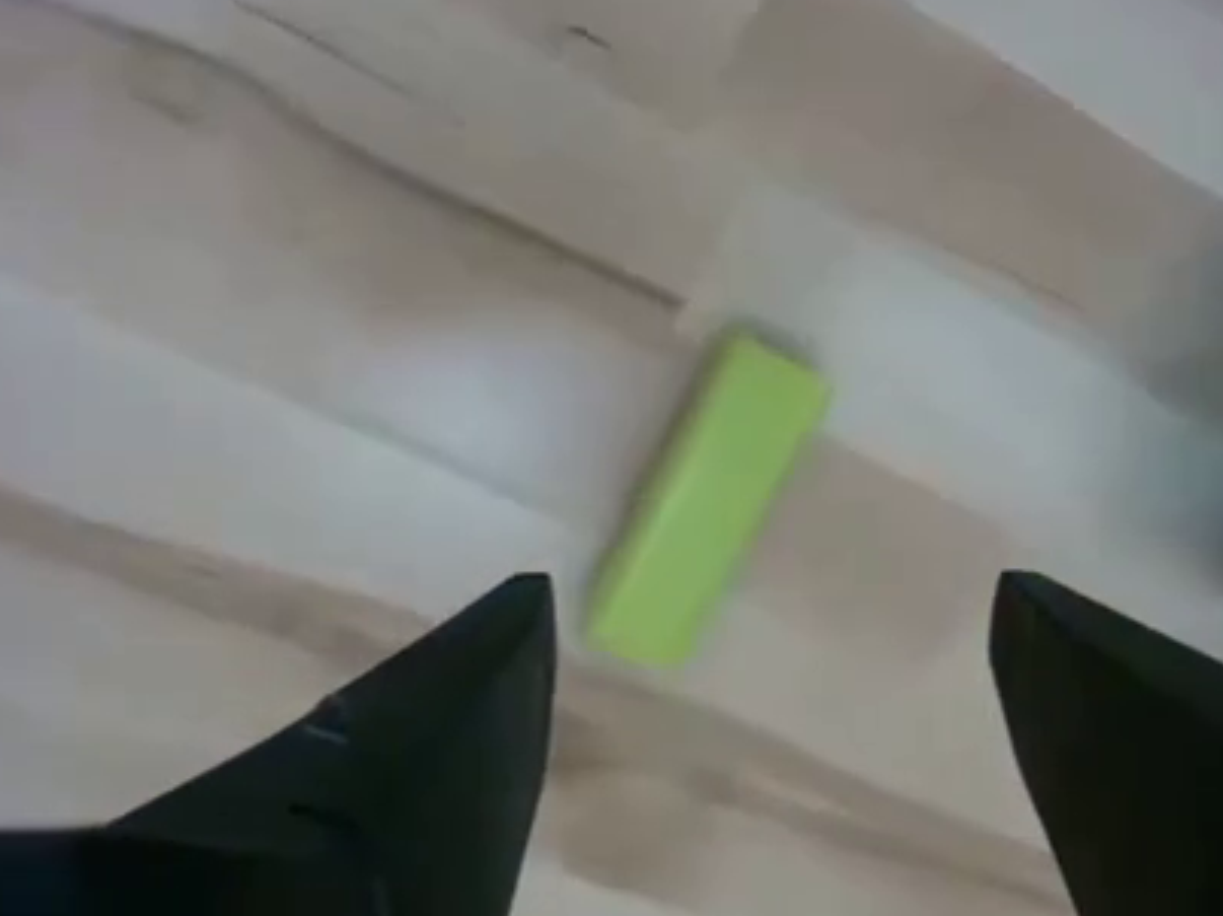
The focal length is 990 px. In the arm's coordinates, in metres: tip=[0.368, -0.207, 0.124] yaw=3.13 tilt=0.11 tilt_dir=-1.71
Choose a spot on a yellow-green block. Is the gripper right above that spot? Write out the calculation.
Yellow-green block: pixel (752, 418)
Going straight down, the gripper lands at: (744, 409)
Offset right in the image ~ 0.001 m
Offset up in the image ~ -0.002 m
Image right, in the arm's axes = (cos(yaw), sin(yaw)) = (cos(3.13), sin(3.13)) = (-1.000, 0.012)
Image up, in the arm's axes = (-sin(yaw), cos(yaw)) = (-0.012, -1.000)
Move = offset right * image right + offset up * image up = 0.001 * (-1.000, 0.012) + (-0.002) * (-0.012, -1.000) = (-0.001, 0.002) m
New position = tip + move = (0.368, -0.207) + (-0.001, 0.002) = (0.367, -0.205) m
Distance to move = sqrt((-0.001)**2 + 0.002**2) = 0.002 m
Lined up (within 0.02 m)? 0.002 < 0.02, so yes
